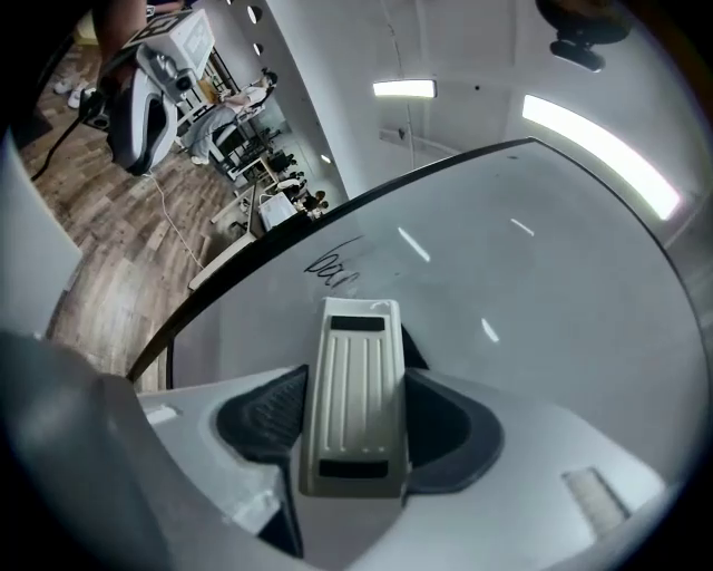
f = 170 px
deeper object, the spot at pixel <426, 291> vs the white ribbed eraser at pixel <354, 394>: the spot at pixel <426, 291>
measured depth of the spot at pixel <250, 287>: 18.7 cm
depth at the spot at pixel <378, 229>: 17.5 cm
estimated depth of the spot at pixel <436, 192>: 18.3 cm
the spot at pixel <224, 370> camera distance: 14.5 cm
